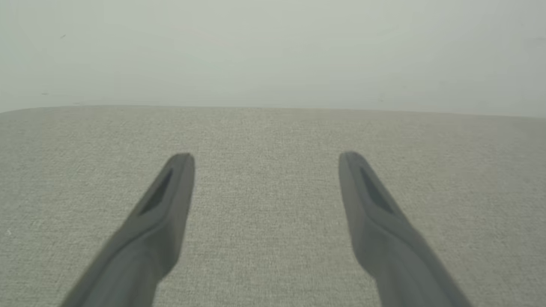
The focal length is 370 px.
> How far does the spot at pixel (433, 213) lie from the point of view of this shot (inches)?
12.1 inches.
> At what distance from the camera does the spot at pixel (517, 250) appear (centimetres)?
27.6 centimetres.
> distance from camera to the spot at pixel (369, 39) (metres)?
0.644 metres.
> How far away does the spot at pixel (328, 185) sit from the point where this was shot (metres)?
0.336 metres.
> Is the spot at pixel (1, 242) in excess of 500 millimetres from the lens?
No.
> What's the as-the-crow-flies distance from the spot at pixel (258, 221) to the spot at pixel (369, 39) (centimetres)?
47.0 centimetres.
